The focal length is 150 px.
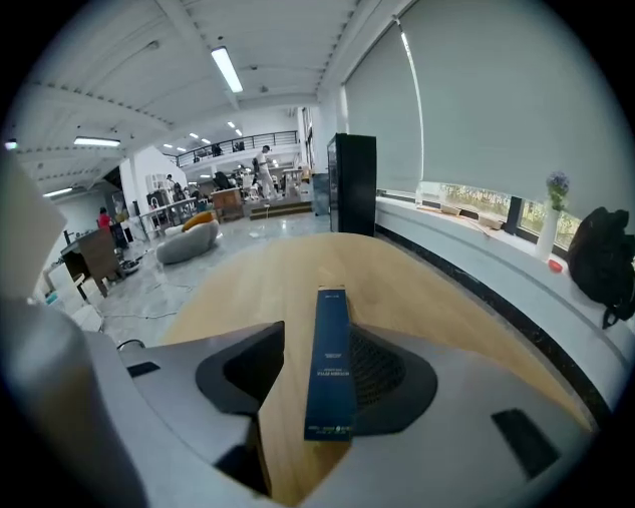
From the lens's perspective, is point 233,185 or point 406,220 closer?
point 406,220

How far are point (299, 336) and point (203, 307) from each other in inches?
7.30

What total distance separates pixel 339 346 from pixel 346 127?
10.517 ft

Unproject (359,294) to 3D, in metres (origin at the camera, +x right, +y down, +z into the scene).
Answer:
(0.067, 0.065, 0.234)

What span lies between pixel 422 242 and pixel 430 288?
3.638ft

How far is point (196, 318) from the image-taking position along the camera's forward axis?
7.81 inches

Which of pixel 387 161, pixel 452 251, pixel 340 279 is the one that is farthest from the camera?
pixel 387 161

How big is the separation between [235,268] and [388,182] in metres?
1.91

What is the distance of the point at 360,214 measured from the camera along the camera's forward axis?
1419 millimetres

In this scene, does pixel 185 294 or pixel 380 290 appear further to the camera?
pixel 185 294

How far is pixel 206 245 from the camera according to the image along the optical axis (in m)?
1.65

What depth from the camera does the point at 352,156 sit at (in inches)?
46.28

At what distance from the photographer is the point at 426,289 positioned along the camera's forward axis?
22.2 centimetres

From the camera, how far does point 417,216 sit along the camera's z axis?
1.09 meters

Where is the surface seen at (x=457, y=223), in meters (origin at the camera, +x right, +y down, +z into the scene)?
(0.888, -0.187, 0.744)

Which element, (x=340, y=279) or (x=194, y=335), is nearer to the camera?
(x=194, y=335)

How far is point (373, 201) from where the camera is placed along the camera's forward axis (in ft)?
4.52

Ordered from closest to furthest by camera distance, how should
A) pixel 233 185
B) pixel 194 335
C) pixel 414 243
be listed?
pixel 194 335, pixel 414 243, pixel 233 185

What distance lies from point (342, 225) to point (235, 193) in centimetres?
293.0

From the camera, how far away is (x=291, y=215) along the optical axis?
10.129 ft

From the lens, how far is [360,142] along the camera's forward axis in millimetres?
1129

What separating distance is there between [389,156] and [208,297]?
2040 millimetres

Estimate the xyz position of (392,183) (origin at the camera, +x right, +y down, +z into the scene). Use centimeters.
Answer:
(88.8, -82.6, 158.1)
